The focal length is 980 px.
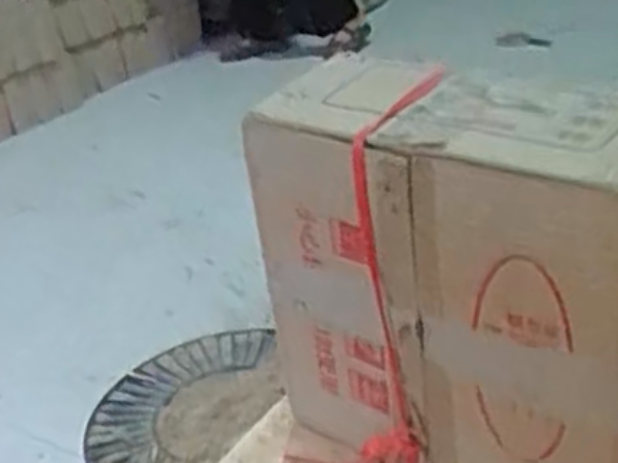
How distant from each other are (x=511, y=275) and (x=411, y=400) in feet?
0.458

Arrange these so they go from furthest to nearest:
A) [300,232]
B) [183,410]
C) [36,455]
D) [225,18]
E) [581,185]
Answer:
[225,18] → [36,455] → [183,410] → [300,232] → [581,185]

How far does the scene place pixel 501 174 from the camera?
0.538 m

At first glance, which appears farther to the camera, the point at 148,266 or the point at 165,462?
the point at 148,266

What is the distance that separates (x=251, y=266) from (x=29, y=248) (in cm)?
48.5

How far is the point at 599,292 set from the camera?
55.7 centimetres

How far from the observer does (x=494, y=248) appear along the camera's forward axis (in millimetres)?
567

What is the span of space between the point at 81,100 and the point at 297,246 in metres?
1.972

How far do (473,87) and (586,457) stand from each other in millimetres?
245

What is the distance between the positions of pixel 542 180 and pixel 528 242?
47 millimetres

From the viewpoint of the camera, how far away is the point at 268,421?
79.6 cm

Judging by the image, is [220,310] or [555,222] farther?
[220,310]

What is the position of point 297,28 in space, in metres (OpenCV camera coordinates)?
(-0.032, -0.551, 2.671)

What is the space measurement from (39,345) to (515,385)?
1.135 metres

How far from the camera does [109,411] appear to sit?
85.8 centimetres

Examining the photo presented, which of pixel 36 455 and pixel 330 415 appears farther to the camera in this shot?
pixel 36 455

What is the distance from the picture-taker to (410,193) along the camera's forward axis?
0.583 metres

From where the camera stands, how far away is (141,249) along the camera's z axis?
6.269 feet

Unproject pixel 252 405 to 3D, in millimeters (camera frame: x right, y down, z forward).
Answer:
(-49, 151, 842)

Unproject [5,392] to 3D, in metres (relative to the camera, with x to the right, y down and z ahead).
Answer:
(-0.476, 0.253, 1.504)

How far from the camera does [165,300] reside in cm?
170.6

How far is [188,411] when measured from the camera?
846 millimetres

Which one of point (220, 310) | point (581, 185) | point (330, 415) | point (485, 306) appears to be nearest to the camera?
point (581, 185)
